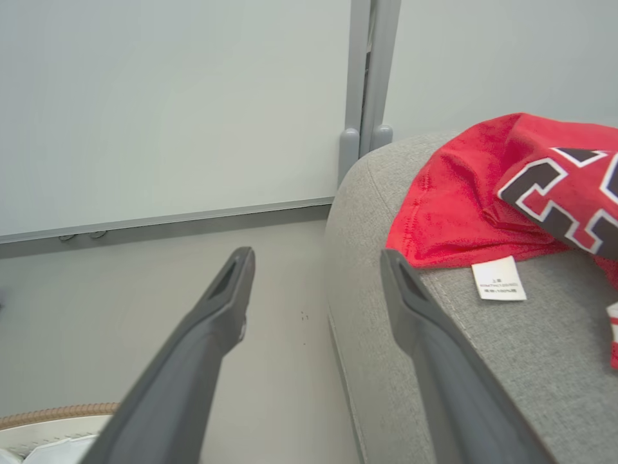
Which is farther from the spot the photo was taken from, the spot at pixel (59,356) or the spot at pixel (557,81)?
The spot at pixel (557,81)

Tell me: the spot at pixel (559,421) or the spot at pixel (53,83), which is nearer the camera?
The spot at pixel (559,421)

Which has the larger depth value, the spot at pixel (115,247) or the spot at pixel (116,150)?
The spot at pixel (115,247)

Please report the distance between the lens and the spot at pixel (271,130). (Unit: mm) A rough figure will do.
626 millimetres

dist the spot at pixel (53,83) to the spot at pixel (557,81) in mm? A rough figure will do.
937 millimetres

